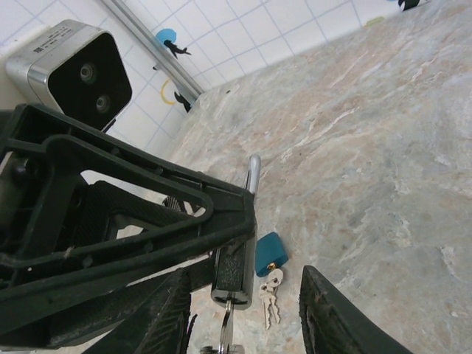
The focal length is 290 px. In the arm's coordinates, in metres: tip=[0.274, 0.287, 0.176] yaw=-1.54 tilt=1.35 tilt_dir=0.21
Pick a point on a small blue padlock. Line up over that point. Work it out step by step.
Small blue padlock: at (271, 254)
Going straight down, the gripper lands at: (245, 282)
Offset right in the picture ≈ -0.080 m (measured parallel to the ground, though from here the point appears right of the landing spot)
Offset up in the picture ≈ 0.119 m
Picture right, in the arm's axes = (cos(yaw), sin(yaw)) = (cos(-1.54), sin(-1.54)) = (0.031, -1.000)
Picture up, in the arm's axes = (-sin(yaw), cos(yaw)) = (1.000, 0.031)
Move = offset right × picture right + offset up × picture up = -0.080 × (0.031, -1.000) + 0.119 × (1.000, 0.031) = (0.117, 0.084) m
New position = tip + move = (0.274, 0.287) + (0.117, 0.084) = (0.391, 0.371) m
Length of the move = √(0.117² + 0.084²) = 0.144 m
Lined up before moving (within 0.02 m)? 0.144 ≥ 0.02, so no
